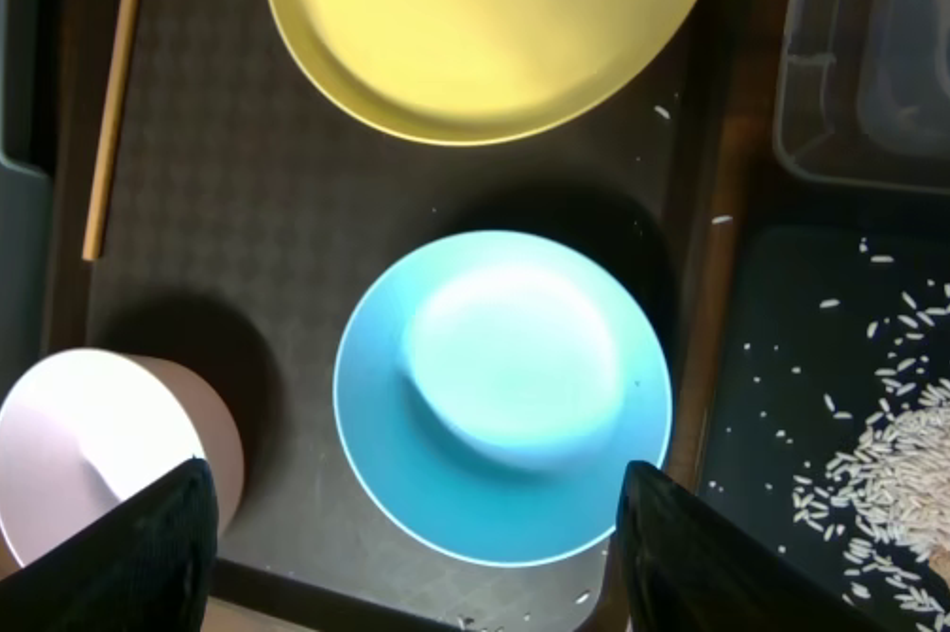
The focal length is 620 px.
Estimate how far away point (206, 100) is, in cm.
29.6
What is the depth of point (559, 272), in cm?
24.4
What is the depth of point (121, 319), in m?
0.31
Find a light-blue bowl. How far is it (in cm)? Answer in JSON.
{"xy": [501, 387], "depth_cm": 26.1}
